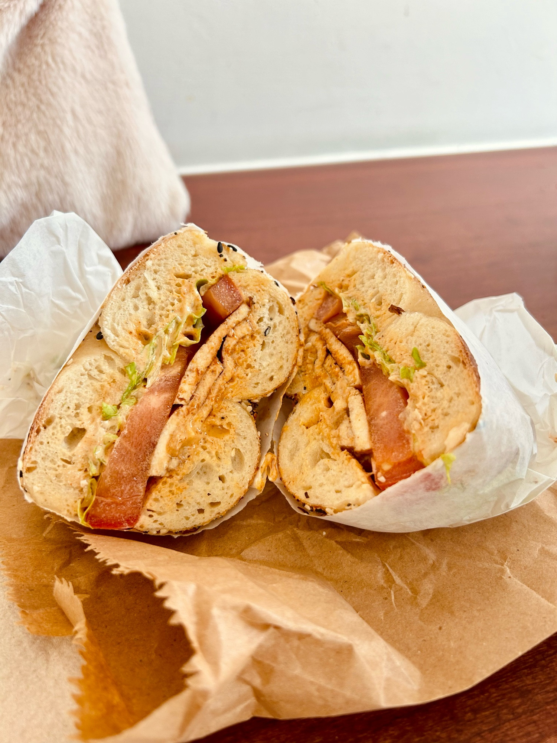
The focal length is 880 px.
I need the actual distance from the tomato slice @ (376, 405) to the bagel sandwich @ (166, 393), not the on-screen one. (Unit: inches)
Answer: approximately 2.8 in
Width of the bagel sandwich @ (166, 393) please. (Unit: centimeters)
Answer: approximately 7.3 cm
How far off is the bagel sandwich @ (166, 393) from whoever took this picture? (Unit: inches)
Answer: approximately 11.6 in
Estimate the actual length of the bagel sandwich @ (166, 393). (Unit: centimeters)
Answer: approximately 10.7 cm
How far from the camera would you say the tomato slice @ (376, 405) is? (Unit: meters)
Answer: approximately 0.292 m
